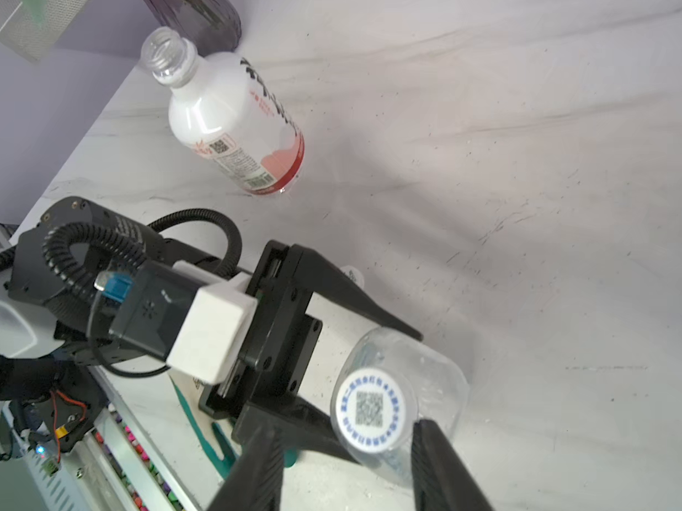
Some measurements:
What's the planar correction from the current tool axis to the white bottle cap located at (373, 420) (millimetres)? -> Right 11 millimetres, down 41 millimetres
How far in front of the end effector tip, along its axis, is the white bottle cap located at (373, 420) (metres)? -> 0.04 metres
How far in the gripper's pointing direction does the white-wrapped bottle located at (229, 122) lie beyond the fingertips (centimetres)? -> 19 centimetres
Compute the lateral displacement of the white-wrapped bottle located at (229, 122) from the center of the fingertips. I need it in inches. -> Left 3 inches
